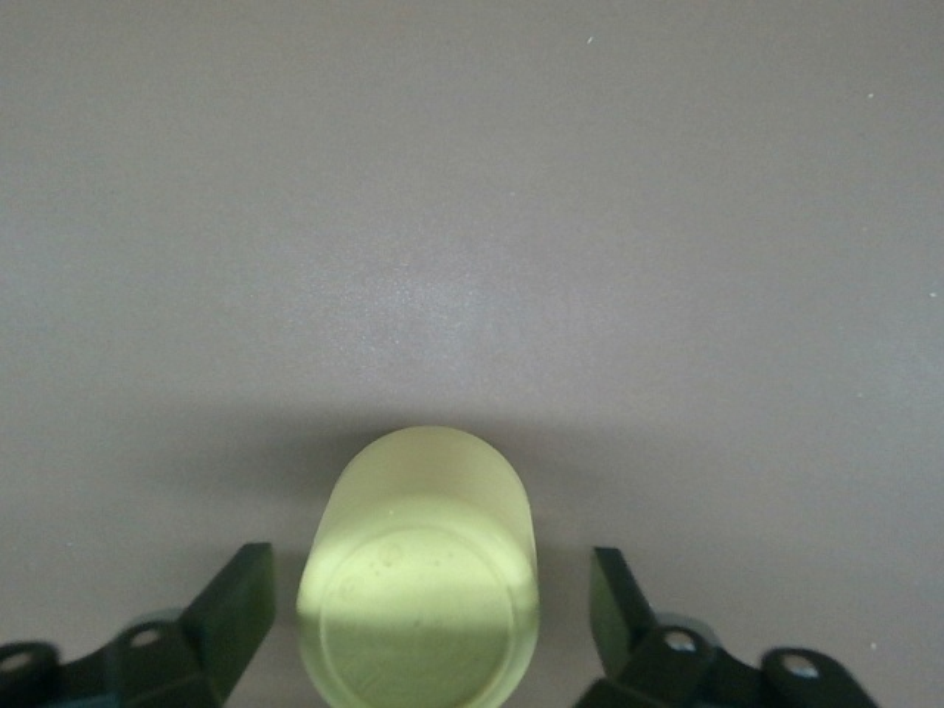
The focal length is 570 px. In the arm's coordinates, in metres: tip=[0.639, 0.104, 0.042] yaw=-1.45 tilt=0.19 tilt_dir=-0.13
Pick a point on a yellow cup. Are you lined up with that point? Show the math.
Yellow cup: pixel (418, 593)
Going straight down, the gripper lands at: (438, 564)
Gap right in the picture ~ -0.003 m
Gap up in the picture ~ 0.004 m
Picture right, in the arm's axes = (cos(yaw), sin(yaw)) = (cos(-1.45), sin(-1.45)) = (0.121, -0.993)
Picture up, in the arm's axes = (-sin(yaw), cos(yaw)) = (0.993, 0.121)
Move = gap right * picture right + gap up * picture up = -0.003 * (0.121, -0.993) + 0.004 * (0.993, 0.121) = (0.004, 0.003) m
Target = tip + move = (0.639, 0.104) + (0.004, 0.003) = (0.643, 0.107) m
Distance to move = sqrt(0.004**2 + 0.003**2) = 0.005 m
Lined up (within 0.02 m)? 0.005 < 0.02, so yes
